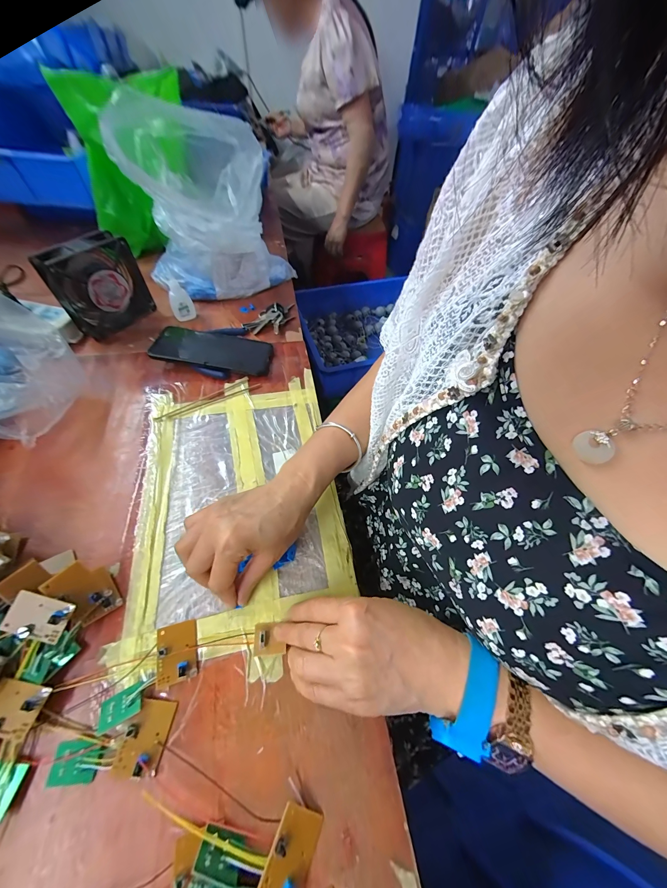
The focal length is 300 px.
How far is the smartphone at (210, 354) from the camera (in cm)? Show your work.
Opposite edges: (154, 341), (271, 363)
True size across the view ≈ 18.7 cm
Apparent size = sqrt((271 - 154)^2 + (363 - 341)^2) = 119 px
Depth = focal length * true size / apparent size = 300 * 18.7 / 119 = 47.1 cm
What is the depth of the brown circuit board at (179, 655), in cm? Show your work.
Opposite edges: (176, 623), (175, 684)
True size across the view ≈ 5.3 cm
Apparent size = sqrt((176 - 175)^2 + (684 - 623)^2) = 61 px
Depth = focal length * true size / apparent size = 300 * 5.3 / 61 = 26.1 cm
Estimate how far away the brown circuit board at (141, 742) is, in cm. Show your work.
Opposite edges: (158, 698), (130, 778)
True size across the view ≈ 6.6 cm
Apparent size = sqrt((158 - 130)^2 + (778 - 698)^2) = 85 px
Depth = focal length * true size / apparent size = 300 * 6.6 / 85 = 23.3 cm
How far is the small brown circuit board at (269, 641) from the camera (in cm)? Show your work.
Opposite edges: (269, 623), (269, 656)
True size across the view ≈ 2.9 cm
Apparent size = 656 - 623 = 33 px
Depth = focal length * true size / apparent size = 300 * 2.9 / 33 = 26.4 cm
